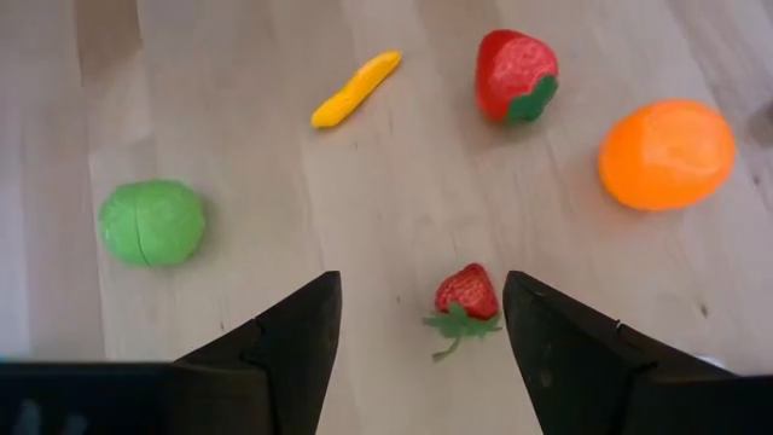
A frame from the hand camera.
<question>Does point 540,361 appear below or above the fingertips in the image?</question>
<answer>Below</answer>
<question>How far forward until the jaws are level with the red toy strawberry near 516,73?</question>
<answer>104 millimetres</answer>
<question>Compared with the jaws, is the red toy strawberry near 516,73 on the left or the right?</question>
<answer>Right</answer>
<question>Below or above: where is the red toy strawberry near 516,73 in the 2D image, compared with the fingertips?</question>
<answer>Above</answer>
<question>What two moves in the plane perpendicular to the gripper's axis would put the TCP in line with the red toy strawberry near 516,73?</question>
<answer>50 millimetres right, 59 millimetres up</answer>
